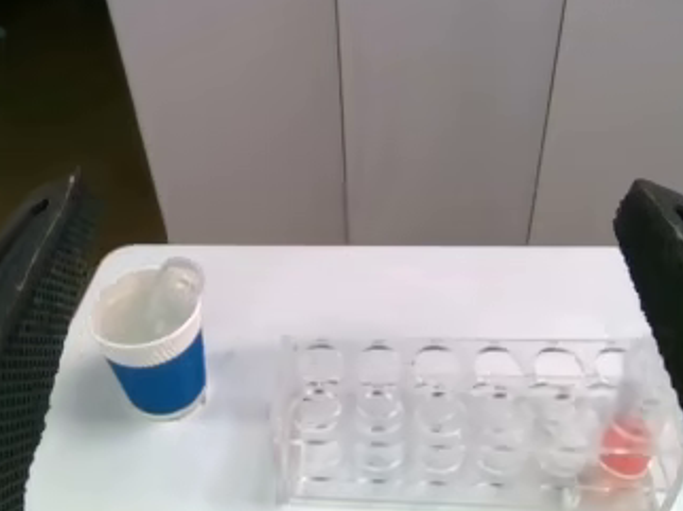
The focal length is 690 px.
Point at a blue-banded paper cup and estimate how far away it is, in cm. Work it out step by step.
Position in the image: (145, 319)
Opposite edges: (146, 270), (150, 417)
Apparent size = sqrt((150 - 146)^2 + (417 - 270)^2) = 147 px
Physical size ≈ 10.3 cm
Distance = focal length * physical size / apparent size = 690 * 10.3 / 147 = 48.3 cm
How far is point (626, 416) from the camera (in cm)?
38.4
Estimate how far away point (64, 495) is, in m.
0.456
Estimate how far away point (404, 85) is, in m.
1.307
